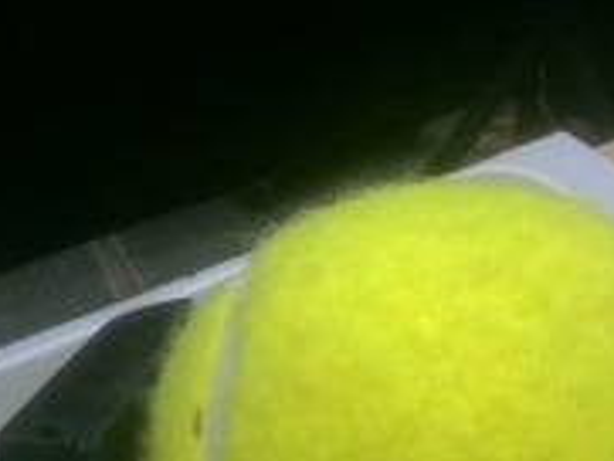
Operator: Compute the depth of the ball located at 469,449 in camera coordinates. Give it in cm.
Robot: 5 centimeters
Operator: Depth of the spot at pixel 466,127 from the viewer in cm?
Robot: 149 centimeters
